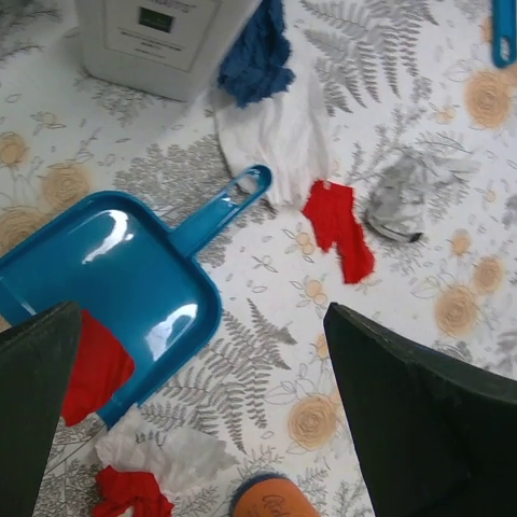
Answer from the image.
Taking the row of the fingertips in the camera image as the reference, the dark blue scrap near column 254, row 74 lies above it.
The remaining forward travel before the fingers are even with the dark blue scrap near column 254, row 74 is 18 centimetres.
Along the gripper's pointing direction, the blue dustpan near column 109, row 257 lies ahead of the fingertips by 9 centimetres.
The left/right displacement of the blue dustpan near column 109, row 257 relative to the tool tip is 6 centimetres left.
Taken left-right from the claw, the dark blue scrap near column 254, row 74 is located 3 centimetres right.
